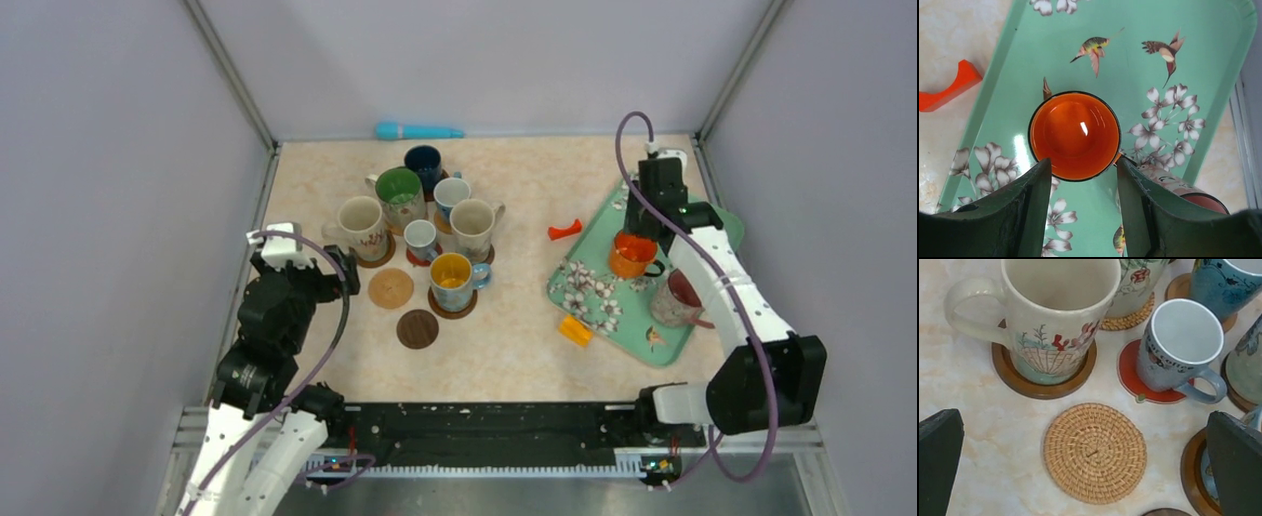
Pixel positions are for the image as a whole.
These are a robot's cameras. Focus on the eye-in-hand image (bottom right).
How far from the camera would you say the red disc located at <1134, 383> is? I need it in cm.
It's about 45.3 cm away.
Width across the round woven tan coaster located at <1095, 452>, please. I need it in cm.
About 10.1 cm across.
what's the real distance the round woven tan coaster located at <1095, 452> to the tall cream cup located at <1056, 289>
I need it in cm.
Around 15.9 cm.
